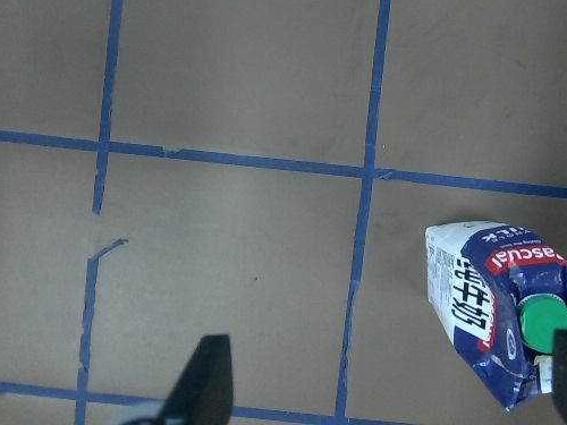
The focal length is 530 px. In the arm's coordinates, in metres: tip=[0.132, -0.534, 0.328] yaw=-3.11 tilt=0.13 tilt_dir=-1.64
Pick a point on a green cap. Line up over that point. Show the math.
Green cap: at (544, 312)
Going straight down, the gripper lands at: (359, 220)
Offset right in the picture: about 0.103 m
Offset up in the picture: about -0.035 m
Picture right, in the arm's axes = (cos(yaw), sin(yaw)) = (cos(-3.11), sin(-3.11)) = (-1.000, -0.032)
Picture up, in the arm's axes = (-sin(yaw), cos(yaw)) = (0.032, -1.000)
Move = offset right * picture right + offset up * picture up = 0.103 * (-1.000, -0.032) + (-0.035) * (0.032, -1.000) = (-0.104, 0.032) m
Target = tip + move = (0.132, -0.534) + (-0.104, 0.032) = (0.028, -0.502) m
Distance to move = sqrt((-0.104)^2 + 0.032^2) = 0.109 m
Already lined up (within 0.02 m)? 0.109 >= 0.02, so no
